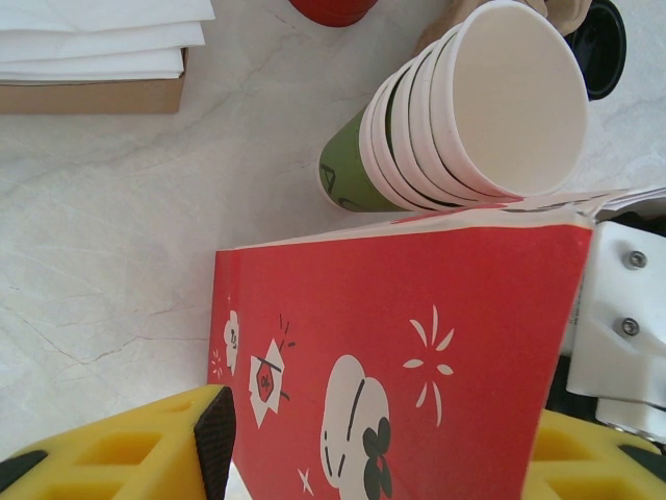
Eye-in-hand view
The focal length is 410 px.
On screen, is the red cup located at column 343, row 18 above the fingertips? Yes.
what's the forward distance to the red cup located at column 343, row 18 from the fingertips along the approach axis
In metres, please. About 0.306 metres.
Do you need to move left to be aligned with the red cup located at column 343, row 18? No
